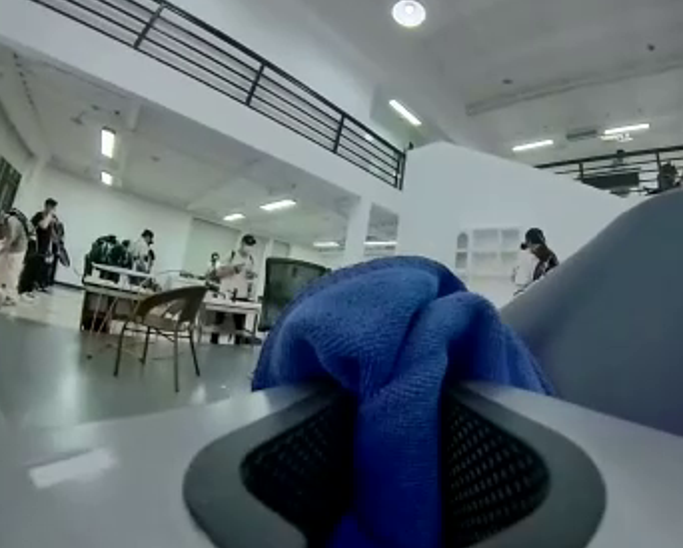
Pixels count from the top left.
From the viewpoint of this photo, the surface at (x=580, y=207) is 2.9 m away.
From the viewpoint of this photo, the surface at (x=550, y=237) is 3.1 m away.
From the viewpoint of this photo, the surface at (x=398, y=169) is 5.5 m away.
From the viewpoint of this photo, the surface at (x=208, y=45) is 3.1 m away.
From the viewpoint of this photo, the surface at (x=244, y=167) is 4.4 m away.
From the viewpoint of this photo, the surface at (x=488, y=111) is 6.2 m away.
